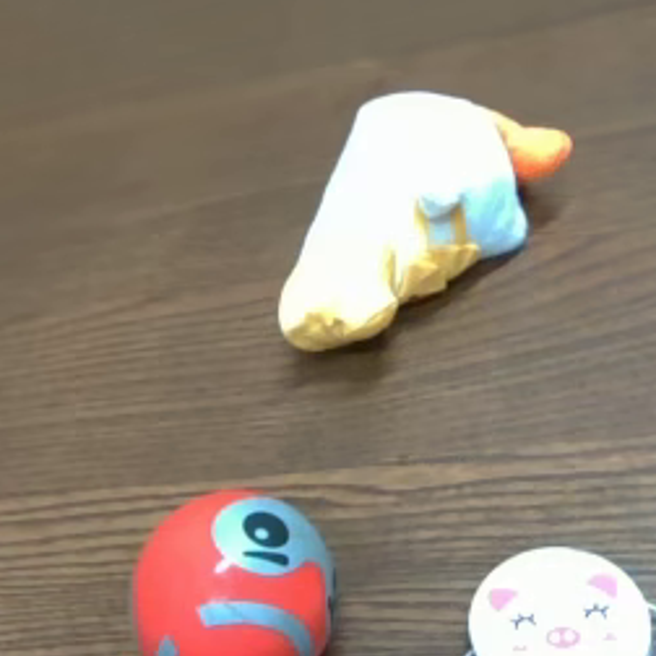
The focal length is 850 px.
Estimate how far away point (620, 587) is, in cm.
24.2
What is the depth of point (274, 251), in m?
0.43
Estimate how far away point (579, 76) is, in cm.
50.9
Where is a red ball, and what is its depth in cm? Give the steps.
Location: (235, 574)
Edges: (134, 600), (334, 600)
Size in pixels = 334 - 134 = 200 px
True size ≈ 5.5 cm
Depth = focal length · true size / size in pixels = 850 · 5.5 / 200 = 23.4 cm
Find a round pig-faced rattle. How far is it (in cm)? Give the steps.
Location: (560, 610)
Edges: (472, 649), (649, 649)
Size in pixels = 649 - 472 = 177 px
True size ≈ 4.7 cm
Depth = focal length · true size / size in pixels = 850 · 4.7 / 177 = 22.6 cm
